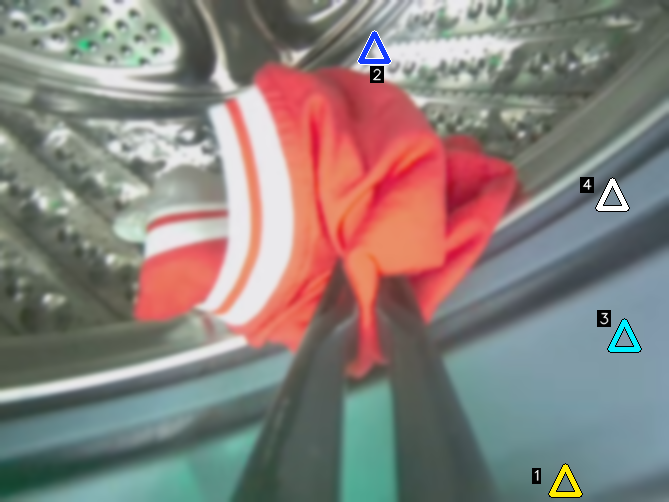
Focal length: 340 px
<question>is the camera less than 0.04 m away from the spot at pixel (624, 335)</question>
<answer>no</answer>
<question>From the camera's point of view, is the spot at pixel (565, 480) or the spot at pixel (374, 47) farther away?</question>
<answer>the spot at pixel (374, 47)</answer>
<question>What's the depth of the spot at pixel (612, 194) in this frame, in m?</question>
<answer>0.099 m</answer>
